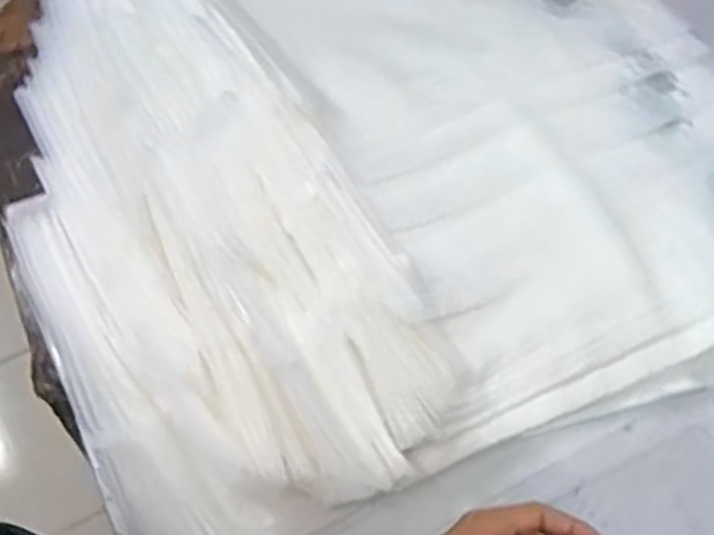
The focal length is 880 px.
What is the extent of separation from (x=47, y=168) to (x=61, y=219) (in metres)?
0.050

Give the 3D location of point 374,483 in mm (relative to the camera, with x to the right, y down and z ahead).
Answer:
(9, 139, 580)

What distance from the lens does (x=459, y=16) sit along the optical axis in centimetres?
80.9

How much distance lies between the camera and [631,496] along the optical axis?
2.179 ft

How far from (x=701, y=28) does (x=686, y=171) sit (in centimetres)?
15.3

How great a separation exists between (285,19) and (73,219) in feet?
0.842

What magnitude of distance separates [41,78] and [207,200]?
193 millimetres

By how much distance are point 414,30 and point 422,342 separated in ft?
1.037

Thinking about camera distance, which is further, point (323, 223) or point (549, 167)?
point (549, 167)

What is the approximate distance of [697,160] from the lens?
77.2cm

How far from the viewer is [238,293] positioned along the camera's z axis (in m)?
0.612

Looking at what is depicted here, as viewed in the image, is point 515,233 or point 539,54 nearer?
point 515,233

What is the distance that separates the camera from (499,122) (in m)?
0.739

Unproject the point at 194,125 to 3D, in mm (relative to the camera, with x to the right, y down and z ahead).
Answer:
(-126, -109, 661)

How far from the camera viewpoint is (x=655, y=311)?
696 millimetres

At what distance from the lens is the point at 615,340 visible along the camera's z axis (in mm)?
683

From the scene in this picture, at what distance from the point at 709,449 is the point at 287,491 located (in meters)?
0.323

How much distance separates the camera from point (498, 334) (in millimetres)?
666

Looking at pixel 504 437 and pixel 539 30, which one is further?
pixel 539 30

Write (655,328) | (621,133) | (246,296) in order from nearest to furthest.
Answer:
(246,296)
(655,328)
(621,133)

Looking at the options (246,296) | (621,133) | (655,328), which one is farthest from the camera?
(621,133)

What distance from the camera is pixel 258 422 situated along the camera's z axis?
58.4 centimetres

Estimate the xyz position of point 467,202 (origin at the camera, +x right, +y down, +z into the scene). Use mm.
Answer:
(82, -51, 696)
